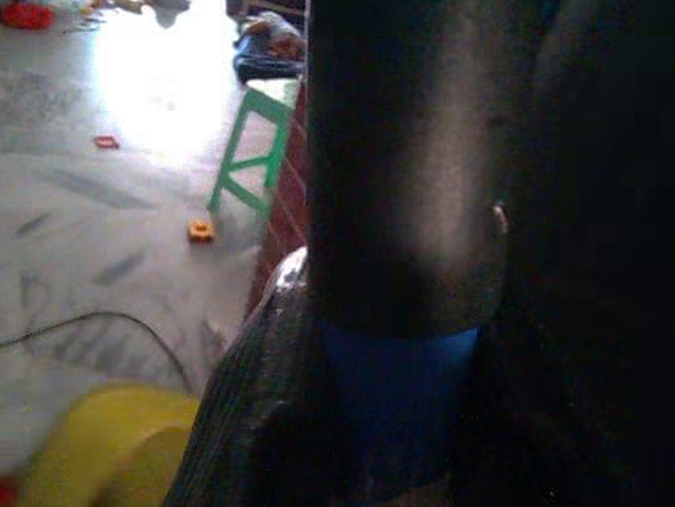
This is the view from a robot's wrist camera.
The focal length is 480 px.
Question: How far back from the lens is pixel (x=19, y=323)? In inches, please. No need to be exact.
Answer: 41 in

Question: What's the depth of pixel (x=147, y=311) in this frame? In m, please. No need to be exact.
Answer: 1.15 m

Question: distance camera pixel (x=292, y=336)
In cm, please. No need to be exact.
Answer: 6 cm

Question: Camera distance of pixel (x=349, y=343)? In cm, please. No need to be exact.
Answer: 6 cm

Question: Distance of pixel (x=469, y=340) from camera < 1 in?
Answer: No

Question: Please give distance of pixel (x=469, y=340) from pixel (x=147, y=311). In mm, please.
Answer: 1193 mm

